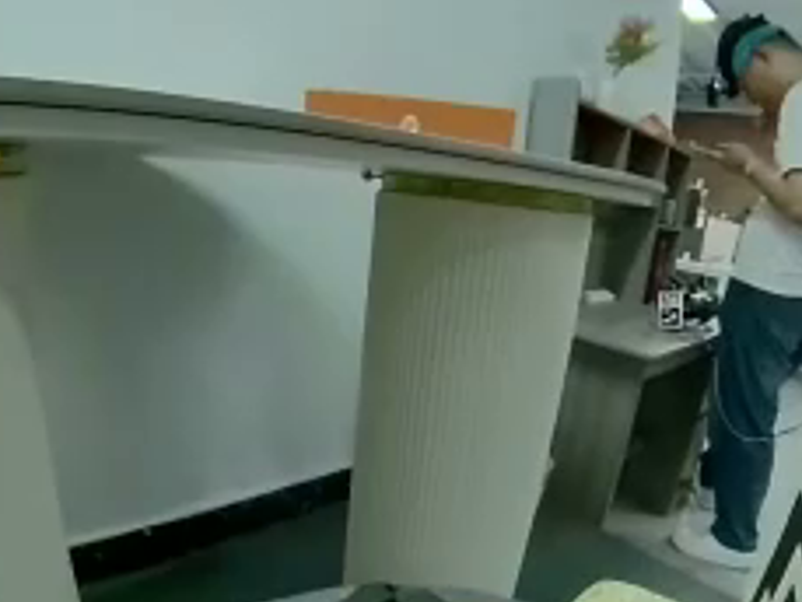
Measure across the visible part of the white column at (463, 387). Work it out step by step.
Physical size: about 26.0 cm
Edges: (361, 378), (560, 396)
Size in the image = sqrt((560 - 361)^2 + (396 - 378)^2) = 200 px
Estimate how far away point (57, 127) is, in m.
0.232
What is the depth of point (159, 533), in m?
0.914
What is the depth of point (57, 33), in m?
0.615
